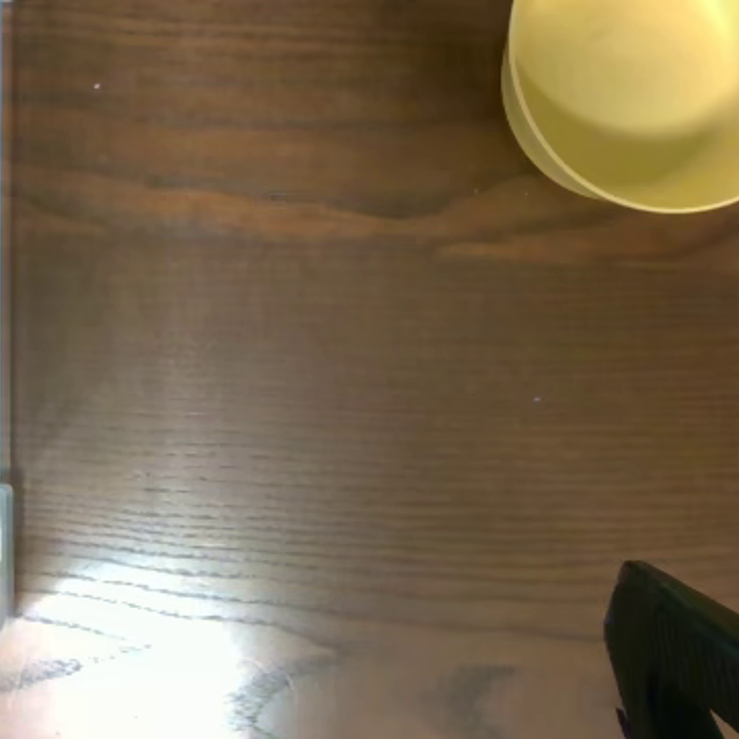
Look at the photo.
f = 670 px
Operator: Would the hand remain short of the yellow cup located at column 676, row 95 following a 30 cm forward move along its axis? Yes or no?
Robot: No.
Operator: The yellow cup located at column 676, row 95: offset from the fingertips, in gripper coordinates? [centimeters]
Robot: right by 16.1, up by 6.0, forward by 22.1
